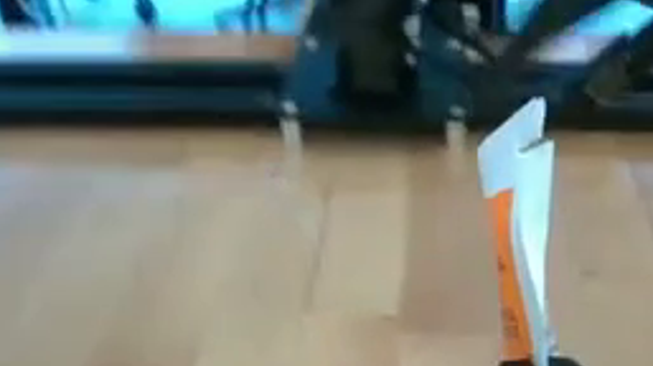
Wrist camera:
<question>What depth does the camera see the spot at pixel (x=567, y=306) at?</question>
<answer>39.4 centimetres.</answer>
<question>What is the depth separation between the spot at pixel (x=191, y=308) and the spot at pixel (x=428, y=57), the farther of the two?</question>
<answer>15.3 centimetres.</answer>
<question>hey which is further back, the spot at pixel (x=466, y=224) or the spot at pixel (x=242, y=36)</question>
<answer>The spot at pixel (x=242, y=36).</answer>
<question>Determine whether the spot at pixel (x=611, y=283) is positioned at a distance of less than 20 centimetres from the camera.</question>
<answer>No.</answer>
